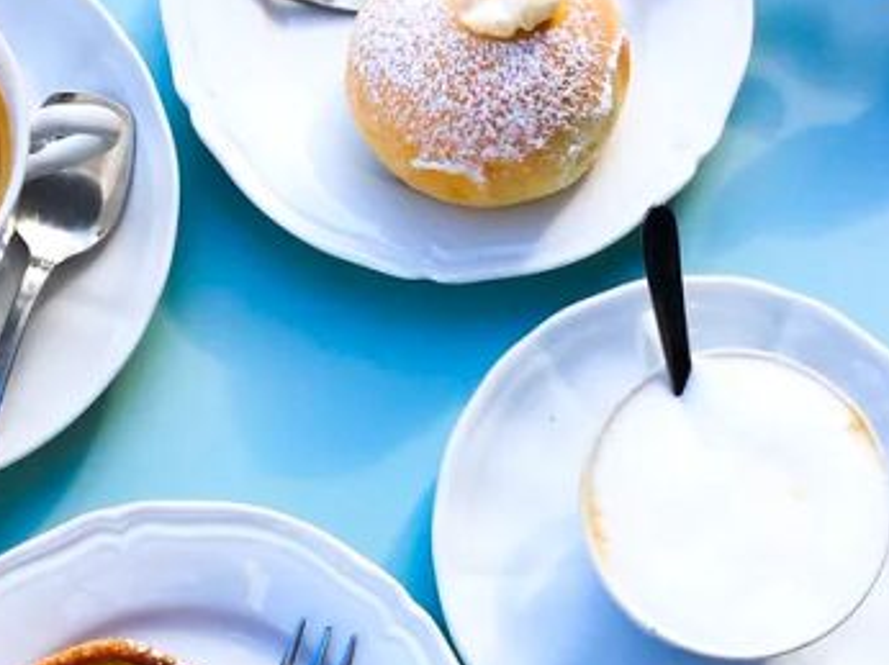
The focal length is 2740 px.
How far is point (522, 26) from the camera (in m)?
0.71
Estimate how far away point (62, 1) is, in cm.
72.4
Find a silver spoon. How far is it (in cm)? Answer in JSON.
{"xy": [50, 240], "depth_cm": 70.6}
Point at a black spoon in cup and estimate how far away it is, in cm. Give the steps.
Pixel: (669, 293)
Opposite edges: (656, 206), (679, 394)
Size in the image = √((679 − 656)² + (394 − 206)²) = 189 px
True size ≈ 4.7 cm
Depth = focal length × true size / size in the image = 2740 × 4.7 / 189 = 68.1 cm
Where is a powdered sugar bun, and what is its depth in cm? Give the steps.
Pixel: (484, 83)
Opposite edges: (348, 57), (617, 109)
Size in the image = √((617 − 348)² + (109 − 57)²) = 274 px
True size ≈ 7.1 cm
Depth = focal length × true size / size in the image = 2740 × 7.1 / 274 = 71.0 cm
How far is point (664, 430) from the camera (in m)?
0.68
